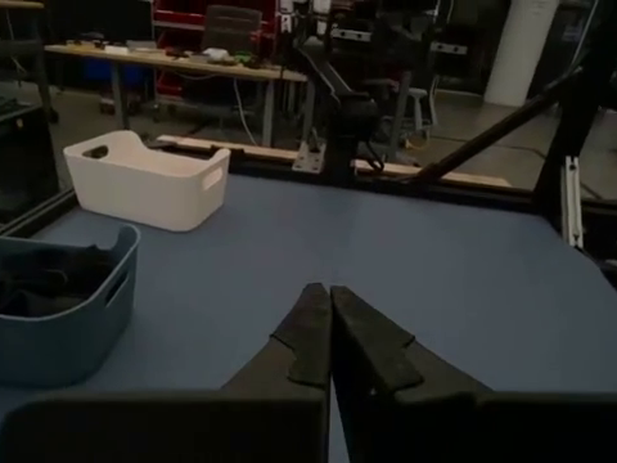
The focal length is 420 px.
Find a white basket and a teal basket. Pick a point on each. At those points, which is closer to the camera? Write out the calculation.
White basket: at (144, 185), depth ≈ 51.8 cm
Teal basket: at (44, 353), depth ≈ 29.1 cm
Compare the depths: 29.1 < 51.8
Answer: teal basket
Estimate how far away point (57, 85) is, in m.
3.998
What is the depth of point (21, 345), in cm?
28.4
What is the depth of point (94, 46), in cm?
287.8
